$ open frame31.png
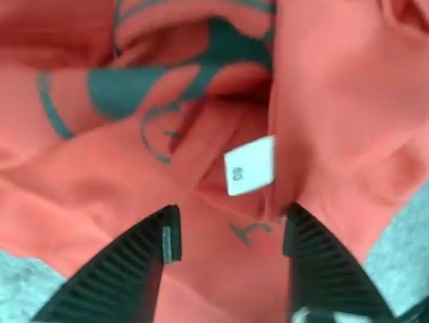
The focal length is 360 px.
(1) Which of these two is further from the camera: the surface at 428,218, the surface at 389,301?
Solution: surface at 389,301
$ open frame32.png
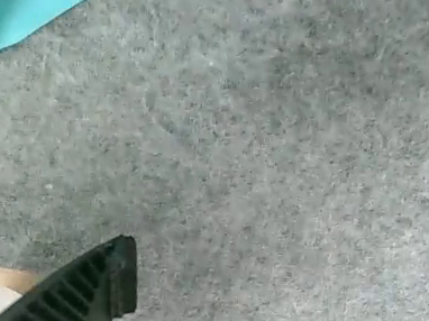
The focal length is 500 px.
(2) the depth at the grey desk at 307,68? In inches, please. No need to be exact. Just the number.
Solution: 8
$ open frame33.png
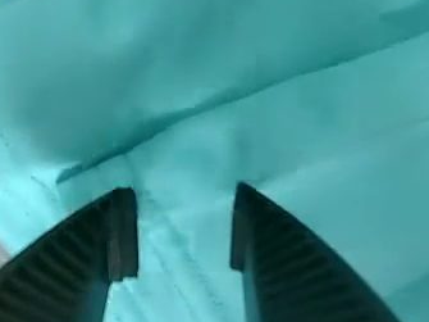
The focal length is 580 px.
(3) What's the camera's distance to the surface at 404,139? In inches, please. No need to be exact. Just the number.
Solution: 5
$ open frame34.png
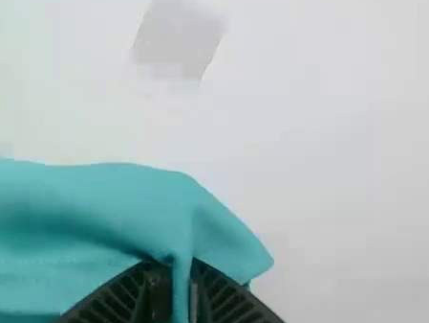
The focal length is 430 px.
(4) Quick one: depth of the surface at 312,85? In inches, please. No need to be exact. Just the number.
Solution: 14
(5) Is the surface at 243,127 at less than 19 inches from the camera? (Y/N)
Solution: Y
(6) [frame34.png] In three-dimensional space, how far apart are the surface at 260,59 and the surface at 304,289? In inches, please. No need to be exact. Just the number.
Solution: 8
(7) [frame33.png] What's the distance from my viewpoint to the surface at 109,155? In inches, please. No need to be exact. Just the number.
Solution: 5
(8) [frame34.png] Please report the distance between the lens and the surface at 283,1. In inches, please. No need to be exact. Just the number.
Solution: 13
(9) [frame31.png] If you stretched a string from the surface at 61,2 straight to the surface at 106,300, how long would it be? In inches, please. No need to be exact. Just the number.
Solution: 4
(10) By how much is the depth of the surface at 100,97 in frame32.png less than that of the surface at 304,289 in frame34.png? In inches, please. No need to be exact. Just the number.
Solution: 7
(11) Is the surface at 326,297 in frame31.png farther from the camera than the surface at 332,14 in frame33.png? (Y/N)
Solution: N
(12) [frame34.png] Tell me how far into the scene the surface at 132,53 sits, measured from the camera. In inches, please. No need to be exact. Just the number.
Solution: 13
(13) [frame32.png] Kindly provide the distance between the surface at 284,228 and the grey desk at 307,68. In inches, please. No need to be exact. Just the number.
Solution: 3
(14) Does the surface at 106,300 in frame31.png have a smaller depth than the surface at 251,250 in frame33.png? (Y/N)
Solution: Y
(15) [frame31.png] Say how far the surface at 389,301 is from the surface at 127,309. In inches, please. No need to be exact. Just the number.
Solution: 8
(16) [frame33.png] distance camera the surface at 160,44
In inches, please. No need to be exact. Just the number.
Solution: 5
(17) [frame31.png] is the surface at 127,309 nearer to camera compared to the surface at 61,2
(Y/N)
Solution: Y
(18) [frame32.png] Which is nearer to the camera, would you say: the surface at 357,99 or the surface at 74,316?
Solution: surface at 74,316
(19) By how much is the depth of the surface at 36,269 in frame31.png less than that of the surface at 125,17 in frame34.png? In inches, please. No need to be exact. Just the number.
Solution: 5
